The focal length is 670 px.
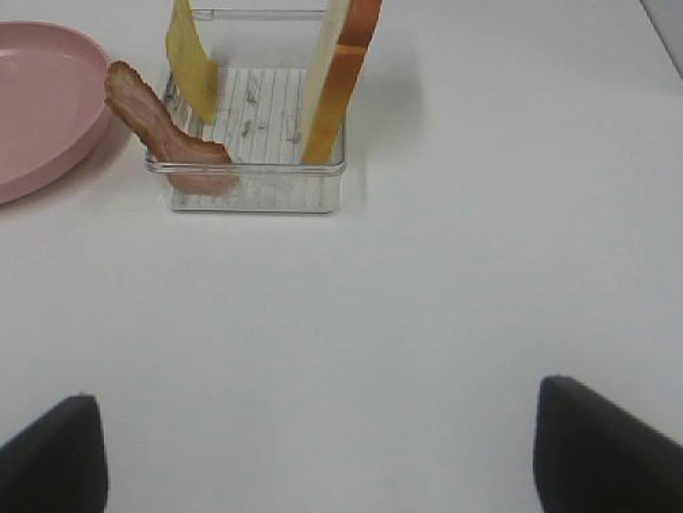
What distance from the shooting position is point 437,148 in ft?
1.71

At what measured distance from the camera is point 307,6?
645mm

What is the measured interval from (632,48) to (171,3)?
42.1 centimetres

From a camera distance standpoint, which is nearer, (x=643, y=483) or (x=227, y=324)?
(x=643, y=483)

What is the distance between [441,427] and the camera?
1.228 ft

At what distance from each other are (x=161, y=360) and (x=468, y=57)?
37.5cm

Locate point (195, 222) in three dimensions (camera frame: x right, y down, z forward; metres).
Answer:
(-0.102, -0.024, 0.469)

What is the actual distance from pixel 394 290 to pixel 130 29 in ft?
1.22

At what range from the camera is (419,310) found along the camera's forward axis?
0.42m

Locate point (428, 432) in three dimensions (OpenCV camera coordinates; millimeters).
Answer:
(47, 96, 372)

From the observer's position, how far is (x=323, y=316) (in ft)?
1.38

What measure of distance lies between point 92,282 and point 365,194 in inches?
7.77

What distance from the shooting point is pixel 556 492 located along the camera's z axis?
11.4 centimetres

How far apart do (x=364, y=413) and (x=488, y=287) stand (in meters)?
0.12

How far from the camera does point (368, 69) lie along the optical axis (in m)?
0.58

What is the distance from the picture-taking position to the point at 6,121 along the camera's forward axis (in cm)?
52.5

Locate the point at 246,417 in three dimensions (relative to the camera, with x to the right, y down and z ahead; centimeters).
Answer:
(-5.3, 9.0, 37.5)

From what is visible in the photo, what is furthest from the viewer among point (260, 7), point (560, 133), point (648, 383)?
point (260, 7)

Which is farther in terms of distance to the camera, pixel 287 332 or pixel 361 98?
pixel 361 98

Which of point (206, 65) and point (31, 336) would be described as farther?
point (206, 65)

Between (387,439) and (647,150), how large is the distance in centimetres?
30.9

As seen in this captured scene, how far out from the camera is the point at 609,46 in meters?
0.60

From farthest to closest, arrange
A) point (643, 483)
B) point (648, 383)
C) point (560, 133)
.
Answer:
1. point (560, 133)
2. point (648, 383)
3. point (643, 483)
